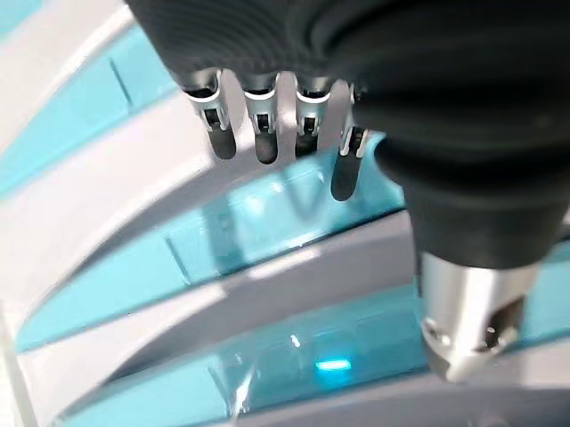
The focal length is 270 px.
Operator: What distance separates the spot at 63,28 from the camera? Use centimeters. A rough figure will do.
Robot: 17cm
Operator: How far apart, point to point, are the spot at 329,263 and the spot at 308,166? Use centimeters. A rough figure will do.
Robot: 4cm
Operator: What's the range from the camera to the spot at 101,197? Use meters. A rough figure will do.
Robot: 0.16m
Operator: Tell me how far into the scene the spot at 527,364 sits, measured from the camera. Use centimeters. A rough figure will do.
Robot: 10cm
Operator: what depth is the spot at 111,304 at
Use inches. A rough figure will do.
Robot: 6in
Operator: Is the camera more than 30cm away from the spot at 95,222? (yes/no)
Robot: No
